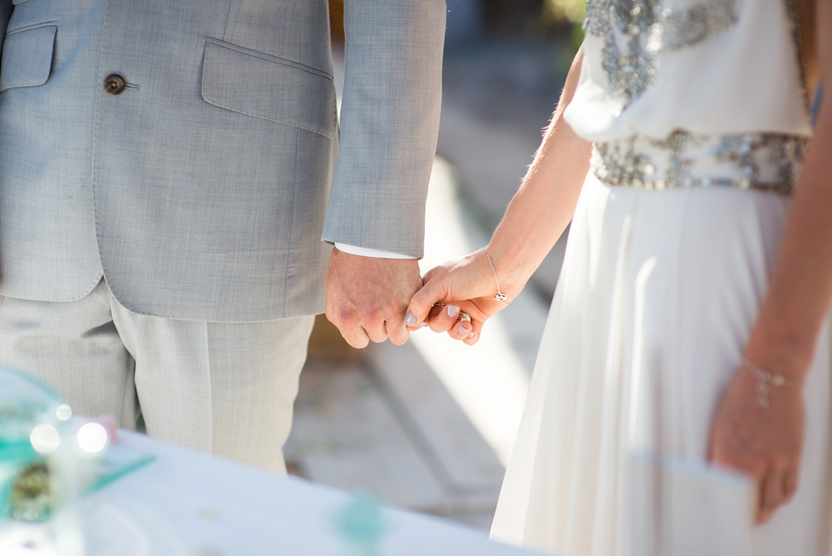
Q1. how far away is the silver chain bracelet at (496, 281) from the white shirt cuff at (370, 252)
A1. 0.16m

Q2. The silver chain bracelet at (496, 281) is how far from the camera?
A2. 1.32m

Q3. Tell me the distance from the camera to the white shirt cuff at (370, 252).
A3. 1.26m

